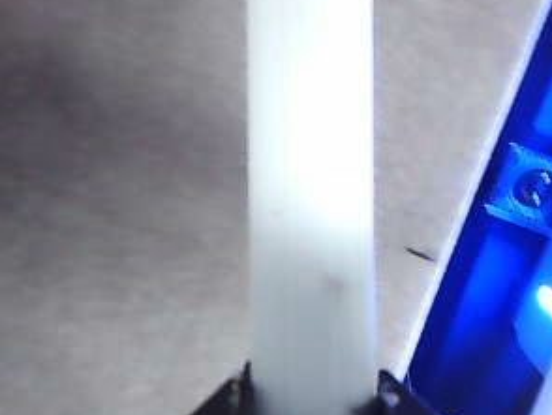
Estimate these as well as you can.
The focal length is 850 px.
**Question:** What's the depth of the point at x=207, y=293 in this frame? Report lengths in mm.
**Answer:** roughly 261 mm

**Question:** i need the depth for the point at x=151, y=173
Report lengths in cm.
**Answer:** roughly 26.2 cm

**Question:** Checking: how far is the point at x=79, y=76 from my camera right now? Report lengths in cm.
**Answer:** roughly 26.2 cm

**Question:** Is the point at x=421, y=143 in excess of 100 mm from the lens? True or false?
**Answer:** true

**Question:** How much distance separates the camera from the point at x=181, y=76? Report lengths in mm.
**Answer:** roughly 261 mm

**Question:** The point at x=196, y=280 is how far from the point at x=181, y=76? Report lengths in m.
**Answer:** roughly 0.062 m

